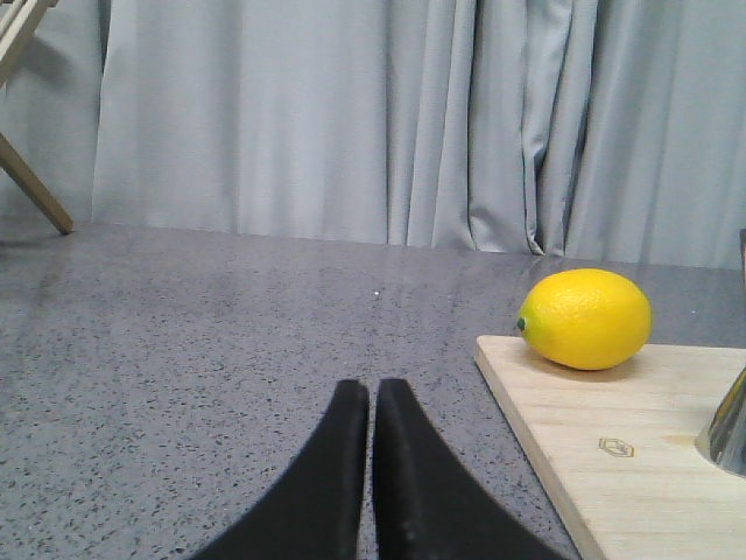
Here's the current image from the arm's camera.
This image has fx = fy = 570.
To stop the lemon from being pushed sideways into the jigger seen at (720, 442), which side of the lemon should a stopper go on, left or right, as the camera sees it?
right
In the camera image, is it false that the jigger isn't on the lemon's right?
yes
If each object's y is its pixel distance from the top edge of the image, which is farther from zero, the lemon or the jigger?
the jigger
